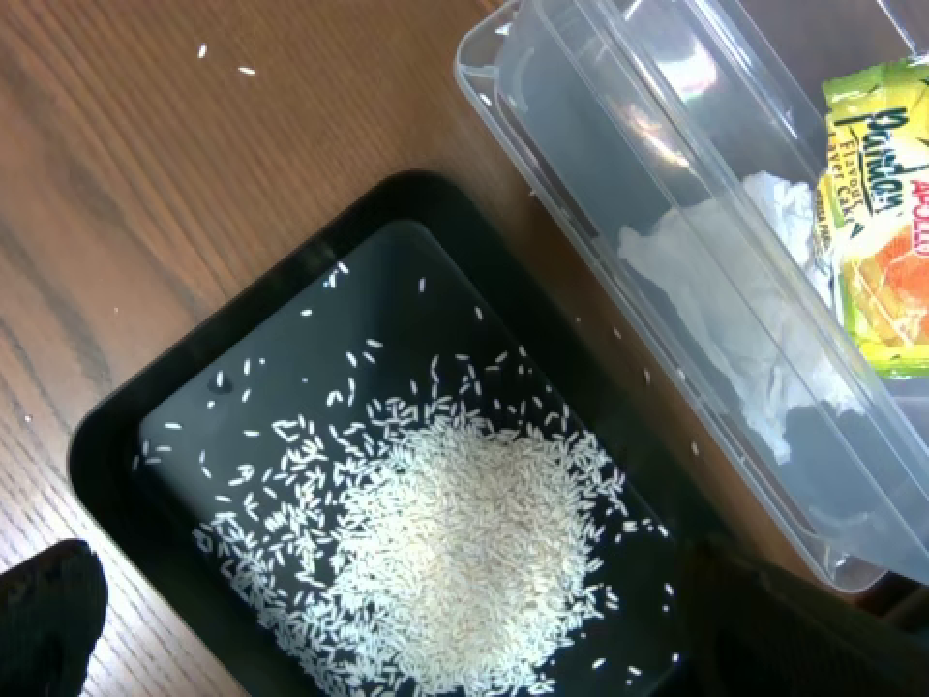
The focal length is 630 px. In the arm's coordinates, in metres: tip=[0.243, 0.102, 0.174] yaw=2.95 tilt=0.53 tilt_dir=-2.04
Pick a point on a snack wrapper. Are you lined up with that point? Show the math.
Snack wrapper: pixel (902, 210)
Spot straight below the gripper: (314, 448)
Offset right in the image ~ 0.236 m
Offset up in the image ~ 0.101 m
Image right, in the arm's axes = (cos(yaw), sin(yaw)) = (cos(2.95), sin(2.95)) = (-0.982, 0.190)
Image up, in the arm's axes = (-sin(yaw), cos(yaw)) = (-0.190, -0.982)
Move = offset right * image right + offset up * image up = 0.236 * (-0.982, 0.190) + 0.101 * (-0.190, -0.982) = (-0.251, -0.054) m
New position = tip + move = (0.243, 0.102) + (-0.251, -0.054) = (-0.008, 0.048) m
Length of the move = sqrt((-0.251)**2 + (-0.054)**2) = 0.257 m
Lined up (within 0.02 m)? 0.257 >= 0.02, so no
